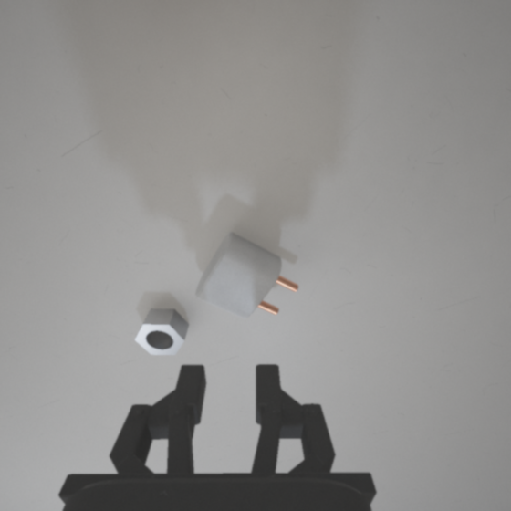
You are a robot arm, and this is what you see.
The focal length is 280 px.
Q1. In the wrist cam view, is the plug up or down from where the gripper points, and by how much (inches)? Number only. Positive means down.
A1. -1.5

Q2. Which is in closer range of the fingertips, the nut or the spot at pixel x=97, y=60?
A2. nut

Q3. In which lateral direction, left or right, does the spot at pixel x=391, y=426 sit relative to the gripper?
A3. right

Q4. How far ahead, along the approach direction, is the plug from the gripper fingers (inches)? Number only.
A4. 1.0

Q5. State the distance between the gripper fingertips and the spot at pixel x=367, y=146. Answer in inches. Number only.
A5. 4.7

